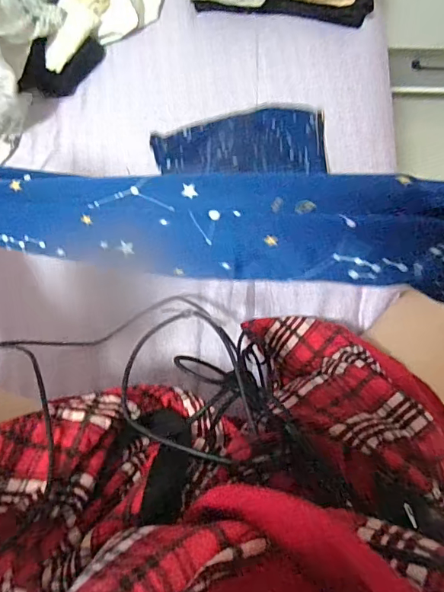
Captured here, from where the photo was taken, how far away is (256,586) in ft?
0.867

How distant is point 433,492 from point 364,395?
115 mm

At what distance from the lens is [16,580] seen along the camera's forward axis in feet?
1.281

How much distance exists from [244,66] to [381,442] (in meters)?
0.595

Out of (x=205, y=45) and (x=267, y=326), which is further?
(x=205, y=45)

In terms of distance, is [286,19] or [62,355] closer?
[62,355]

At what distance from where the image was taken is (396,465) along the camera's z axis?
0.479 m

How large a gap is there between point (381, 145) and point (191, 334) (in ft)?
1.398

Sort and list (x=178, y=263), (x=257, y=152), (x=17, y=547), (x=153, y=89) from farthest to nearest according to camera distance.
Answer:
(x=153, y=89)
(x=257, y=152)
(x=17, y=547)
(x=178, y=263)

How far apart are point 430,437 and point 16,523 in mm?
419

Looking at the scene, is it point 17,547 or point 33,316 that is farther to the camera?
point 33,316

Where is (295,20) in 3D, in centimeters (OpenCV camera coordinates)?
(12.6, -47.4, 74.5)

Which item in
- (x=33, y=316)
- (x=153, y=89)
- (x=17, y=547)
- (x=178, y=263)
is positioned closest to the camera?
(x=178, y=263)

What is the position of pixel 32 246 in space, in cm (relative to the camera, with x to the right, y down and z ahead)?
(-11.3, -3.0, 25.8)

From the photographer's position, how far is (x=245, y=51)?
727 mm

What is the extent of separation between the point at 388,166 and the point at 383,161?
0.049 ft

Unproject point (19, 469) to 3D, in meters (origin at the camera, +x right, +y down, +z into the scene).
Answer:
(-0.177, 0.150, 0.390)

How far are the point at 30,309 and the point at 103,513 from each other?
32.5cm

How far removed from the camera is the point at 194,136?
67.5cm

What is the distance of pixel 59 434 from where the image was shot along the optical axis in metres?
0.413

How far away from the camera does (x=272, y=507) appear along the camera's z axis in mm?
283

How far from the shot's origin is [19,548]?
0.383m

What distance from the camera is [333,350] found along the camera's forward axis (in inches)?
24.39
